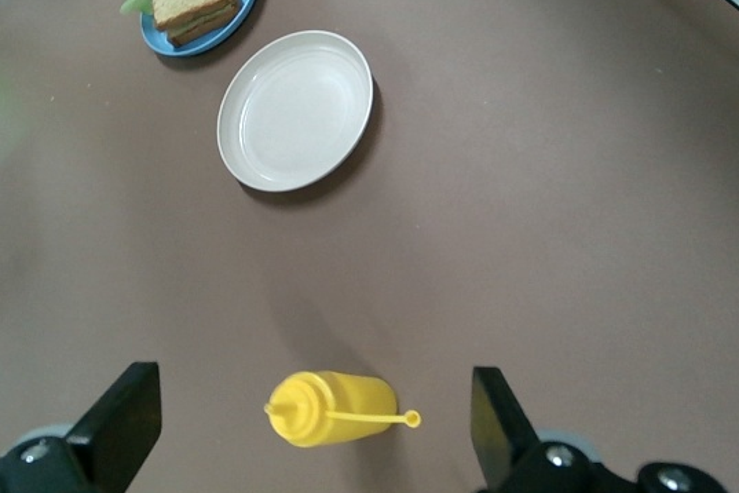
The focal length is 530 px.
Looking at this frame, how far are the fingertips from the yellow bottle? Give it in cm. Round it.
21 cm.

